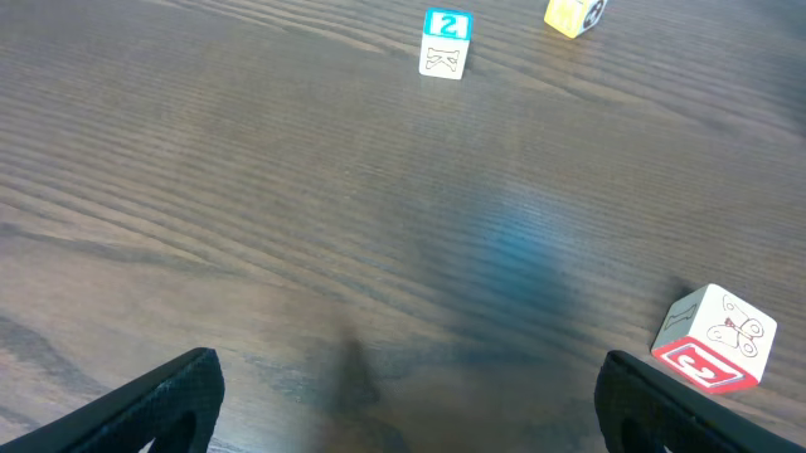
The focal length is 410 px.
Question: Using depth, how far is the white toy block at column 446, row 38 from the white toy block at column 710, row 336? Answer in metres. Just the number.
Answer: 0.207

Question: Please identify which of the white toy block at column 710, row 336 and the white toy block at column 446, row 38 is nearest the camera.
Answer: white toy block at column 710, row 336

